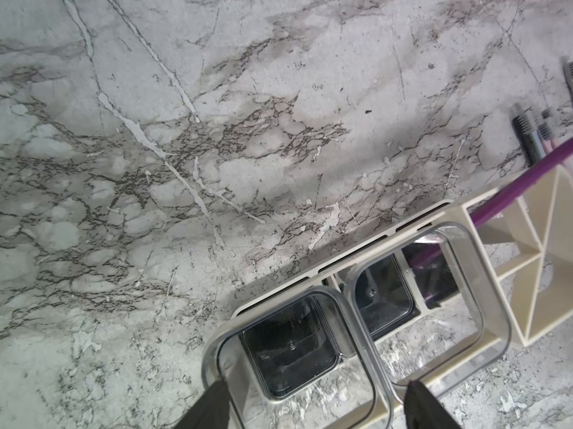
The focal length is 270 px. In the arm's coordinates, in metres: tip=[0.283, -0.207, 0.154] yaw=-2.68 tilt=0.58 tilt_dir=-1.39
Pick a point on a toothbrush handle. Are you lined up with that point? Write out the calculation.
Toothbrush handle: pixel (547, 165)
Where the gripper would land: (283, 316)
Error right in the image ~ 0.137 m
Error up in the image ~ 0.093 m
Image right, in the arm's axes = (cos(yaw), sin(yaw)) = (cos(-2.68), sin(-2.68)) = (-0.895, -0.445)
Image up, in the arm's axes = (-sin(yaw), cos(yaw)) = (0.445, -0.895)
Move = error right * image right + error up * image up = 0.137 * (-0.895, -0.445) + 0.093 * (0.445, -0.895) = (-0.081, -0.144) m
New position = tip + move = (0.283, -0.207) + (-0.081, -0.144) = (0.202, -0.351) m
Length of the move = sqrt((-0.081)**2 + (-0.144)**2) = 0.165 m
Lined up (within 0.02 m)? 0.165 >= 0.02, so no
